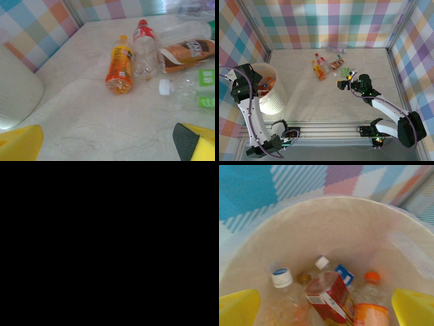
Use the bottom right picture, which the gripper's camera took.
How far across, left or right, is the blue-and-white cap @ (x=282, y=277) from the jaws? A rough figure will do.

7 cm left

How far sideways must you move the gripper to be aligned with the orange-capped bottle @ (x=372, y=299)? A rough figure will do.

9 cm right

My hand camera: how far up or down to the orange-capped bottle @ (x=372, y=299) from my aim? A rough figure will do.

13 cm down

